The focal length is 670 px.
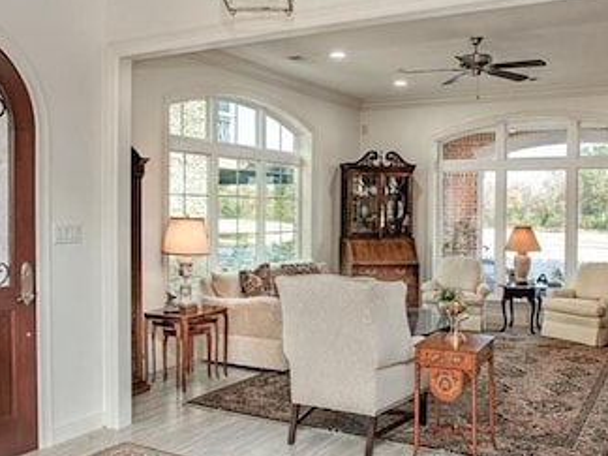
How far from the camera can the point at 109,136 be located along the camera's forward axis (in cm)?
454

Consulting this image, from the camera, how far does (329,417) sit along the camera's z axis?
4.69m

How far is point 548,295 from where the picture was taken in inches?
309

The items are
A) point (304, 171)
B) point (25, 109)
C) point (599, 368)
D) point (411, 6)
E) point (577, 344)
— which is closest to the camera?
point (411, 6)

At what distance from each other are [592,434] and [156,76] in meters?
4.67

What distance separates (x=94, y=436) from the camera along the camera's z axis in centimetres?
435

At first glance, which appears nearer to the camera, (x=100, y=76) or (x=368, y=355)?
(x=368, y=355)

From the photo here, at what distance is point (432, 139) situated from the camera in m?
9.28

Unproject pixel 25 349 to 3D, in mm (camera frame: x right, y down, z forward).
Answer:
(-1655, 734, 4043)

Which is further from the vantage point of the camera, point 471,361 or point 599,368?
point 599,368

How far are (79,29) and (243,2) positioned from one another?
1.27 m

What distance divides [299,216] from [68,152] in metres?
4.50

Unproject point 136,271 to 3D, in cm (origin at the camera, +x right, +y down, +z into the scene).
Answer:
(-137, 36, 556)

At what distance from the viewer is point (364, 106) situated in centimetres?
963

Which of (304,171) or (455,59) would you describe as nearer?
(455,59)

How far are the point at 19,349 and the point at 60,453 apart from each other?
2.20 feet

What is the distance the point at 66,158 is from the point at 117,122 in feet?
1.39

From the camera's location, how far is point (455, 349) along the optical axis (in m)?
3.68

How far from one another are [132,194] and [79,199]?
93 cm

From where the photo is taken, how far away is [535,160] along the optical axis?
8.82 m

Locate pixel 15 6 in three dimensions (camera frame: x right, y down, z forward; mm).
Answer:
(-1648, -1264, 4034)

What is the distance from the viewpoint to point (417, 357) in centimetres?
379

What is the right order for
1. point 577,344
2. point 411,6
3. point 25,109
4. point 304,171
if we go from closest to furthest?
1. point 411,6
2. point 25,109
3. point 577,344
4. point 304,171
